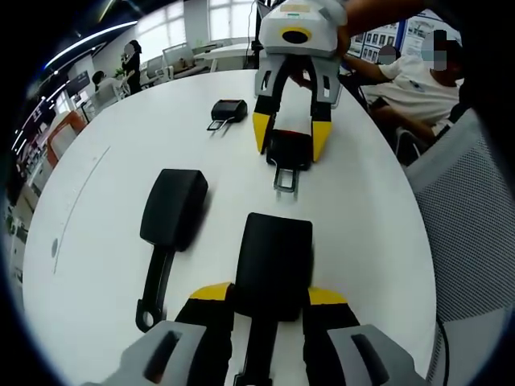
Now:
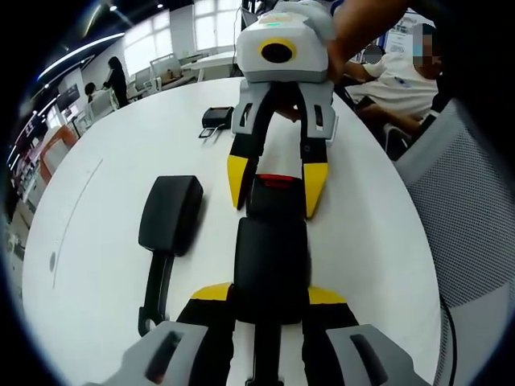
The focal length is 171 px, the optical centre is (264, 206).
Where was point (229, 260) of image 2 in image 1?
[230, 258]
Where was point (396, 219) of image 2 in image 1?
[402, 228]
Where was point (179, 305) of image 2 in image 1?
[177, 301]
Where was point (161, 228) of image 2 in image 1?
[163, 223]
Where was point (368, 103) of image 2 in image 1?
[382, 104]
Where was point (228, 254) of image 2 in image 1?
[229, 253]
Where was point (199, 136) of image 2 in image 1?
[208, 128]
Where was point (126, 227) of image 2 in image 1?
[129, 218]
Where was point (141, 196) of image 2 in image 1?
[145, 187]
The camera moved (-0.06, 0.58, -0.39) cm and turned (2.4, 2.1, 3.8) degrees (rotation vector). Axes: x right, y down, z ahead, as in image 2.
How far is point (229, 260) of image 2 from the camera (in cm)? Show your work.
Match in image 1: (230, 258)
Lens distortion: small
With the camera's turn undone = (230, 258) rotated by (-2.4, -2.1, -3.8) degrees = (227, 269)
Shift in y = 269 - 260 = 9 px, too small to triangulate
Estimated depth ≈ 13.1 cm
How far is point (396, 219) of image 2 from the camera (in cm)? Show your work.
Match in image 1: (402, 228)
Lens distortion: too large to triangulate
Estimated depth ≈ 15.6 cm
